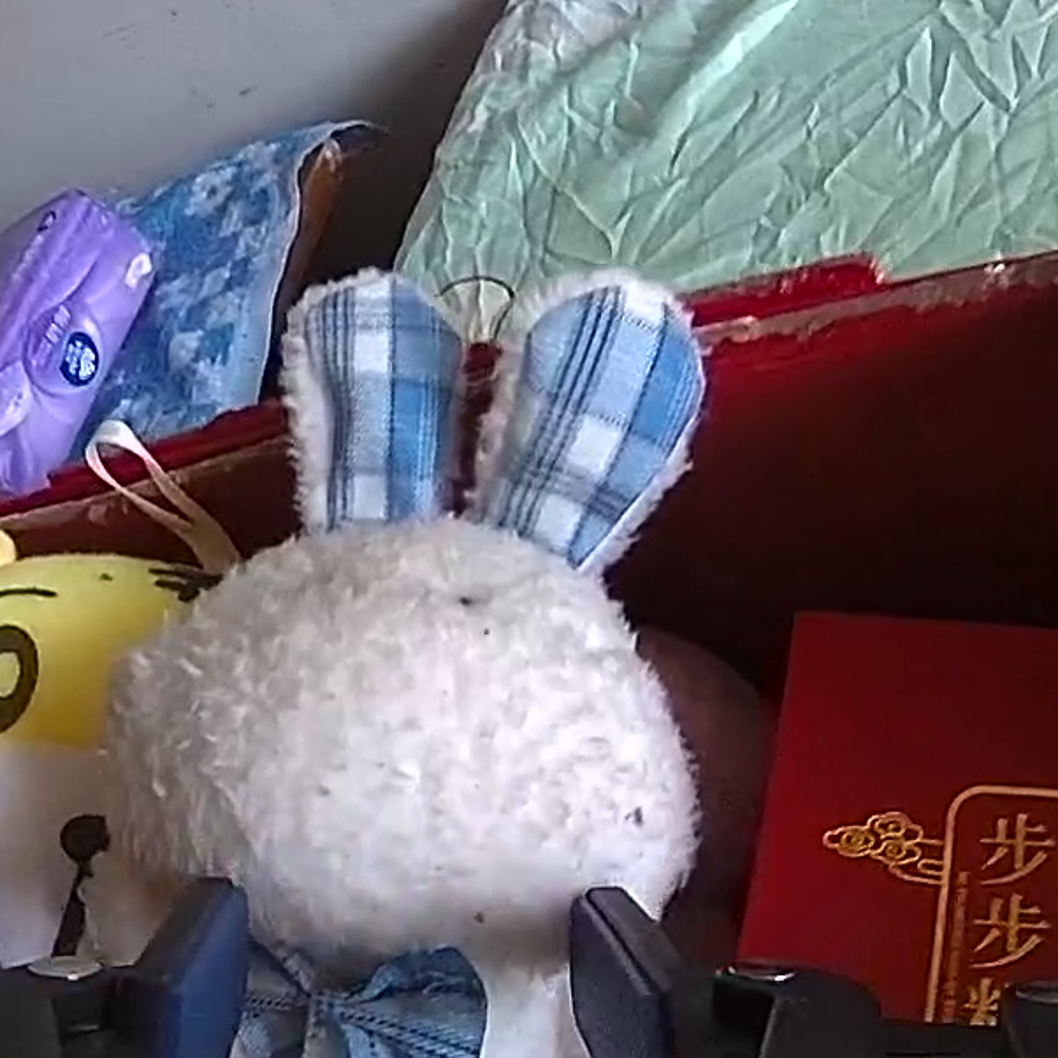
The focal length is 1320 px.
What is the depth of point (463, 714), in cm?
15.6
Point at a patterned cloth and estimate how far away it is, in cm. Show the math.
Position in the image: (610, 364)
Endpoints: (508, 393), (683, 450)
Size in pixels = √((683 − 508)² + (450 − 393)²) = 184 px
Actual size ≈ 2.7 cm
Depth = focal length × actual size / size in pixels = 1320 × 2.7 / 184 = 19.4 cm
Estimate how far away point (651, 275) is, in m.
0.408
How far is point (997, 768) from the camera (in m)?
0.182
